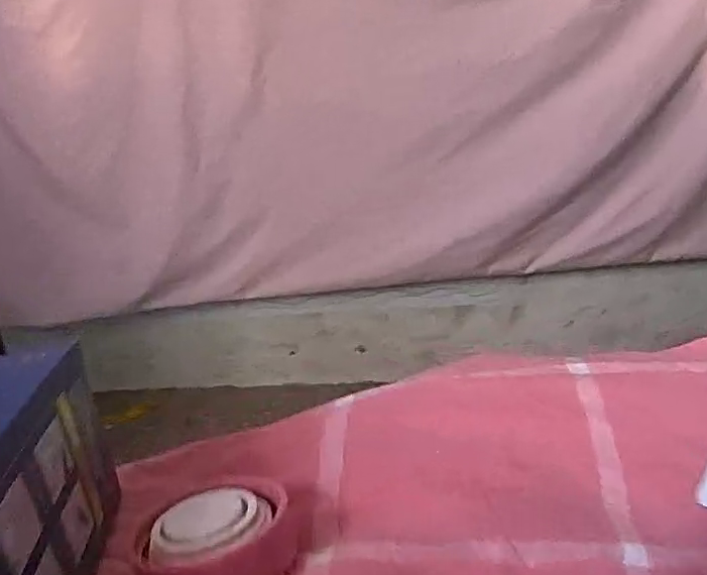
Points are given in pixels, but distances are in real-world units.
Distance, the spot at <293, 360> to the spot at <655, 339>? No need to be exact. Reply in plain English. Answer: It comes to 742 mm.
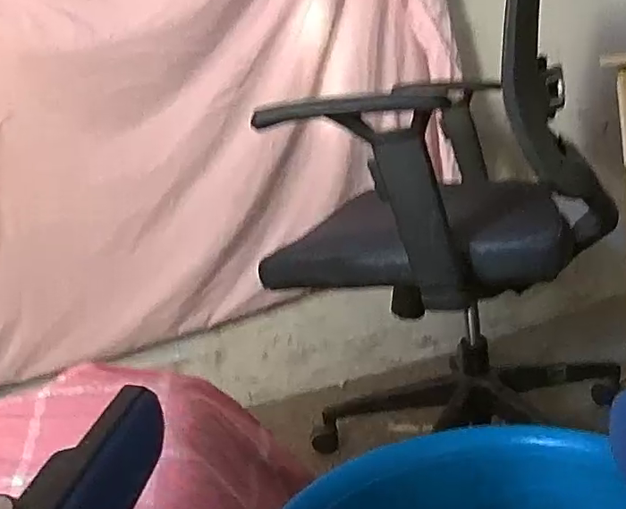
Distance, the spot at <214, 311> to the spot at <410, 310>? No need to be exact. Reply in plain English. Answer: It comes to 519 mm.
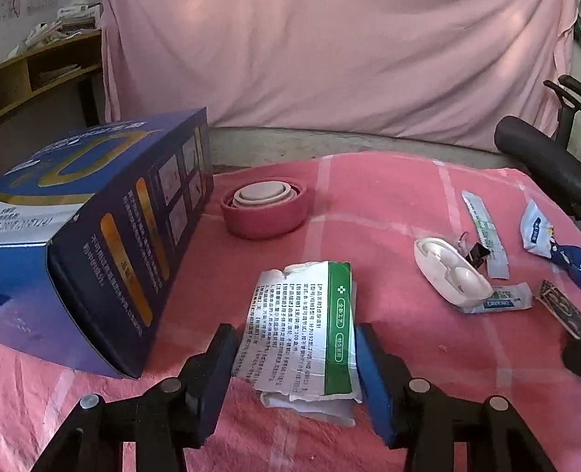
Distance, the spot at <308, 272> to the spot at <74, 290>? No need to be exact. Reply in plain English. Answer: It comes to 88 mm.
